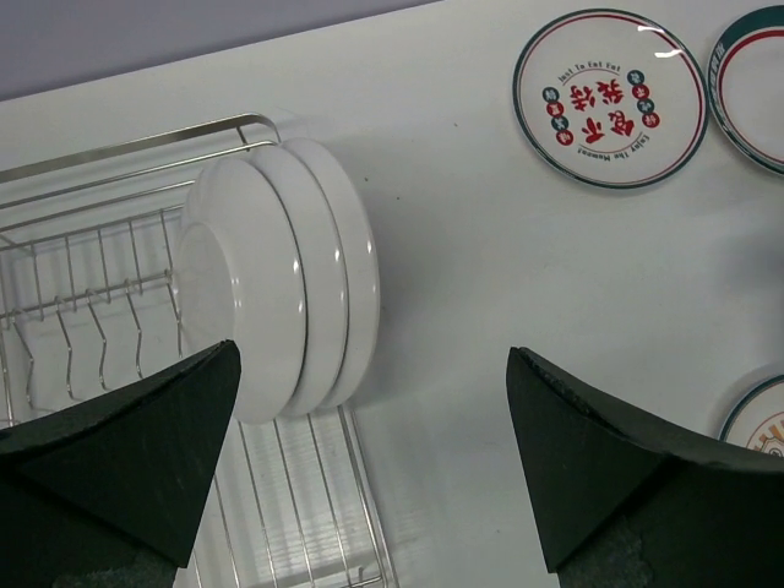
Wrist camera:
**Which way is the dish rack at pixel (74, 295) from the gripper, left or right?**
Left.

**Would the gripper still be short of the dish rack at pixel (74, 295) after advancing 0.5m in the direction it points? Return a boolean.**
False

